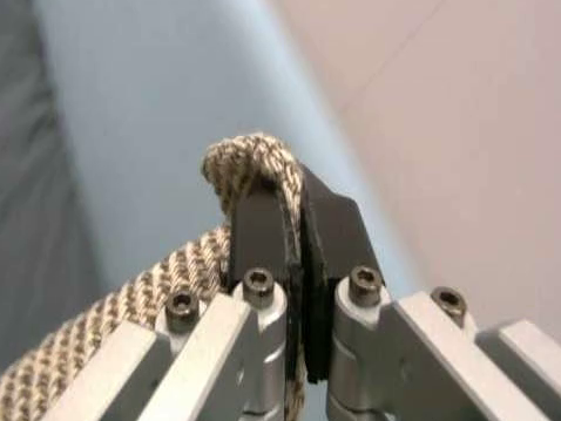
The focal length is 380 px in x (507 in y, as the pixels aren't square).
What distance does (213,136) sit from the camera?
501 mm

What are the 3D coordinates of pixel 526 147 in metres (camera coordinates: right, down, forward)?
(0.289, -0.057, 0.470)

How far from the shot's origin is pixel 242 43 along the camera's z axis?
49.7 centimetres

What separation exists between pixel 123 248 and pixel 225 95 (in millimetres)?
249

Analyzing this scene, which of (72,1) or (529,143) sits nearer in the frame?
(529,143)

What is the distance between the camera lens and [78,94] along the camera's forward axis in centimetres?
64.9

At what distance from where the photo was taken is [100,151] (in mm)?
614

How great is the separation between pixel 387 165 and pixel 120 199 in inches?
16.09

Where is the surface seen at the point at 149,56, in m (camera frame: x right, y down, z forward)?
(-0.200, -0.176, 0.563)

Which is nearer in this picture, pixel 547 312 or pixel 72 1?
pixel 547 312

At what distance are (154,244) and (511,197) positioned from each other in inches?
18.42

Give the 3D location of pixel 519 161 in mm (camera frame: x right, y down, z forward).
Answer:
(283, -44, 473)

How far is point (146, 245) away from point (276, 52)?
282 mm

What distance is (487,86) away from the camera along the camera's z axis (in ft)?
1.61

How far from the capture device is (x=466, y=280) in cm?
50.2

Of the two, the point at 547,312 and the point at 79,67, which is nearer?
the point at 547,312

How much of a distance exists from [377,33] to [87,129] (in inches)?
19.17

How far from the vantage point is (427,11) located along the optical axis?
520 millimetres

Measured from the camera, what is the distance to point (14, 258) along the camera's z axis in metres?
0.46

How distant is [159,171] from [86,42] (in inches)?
10.25

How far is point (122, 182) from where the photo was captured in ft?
1.92
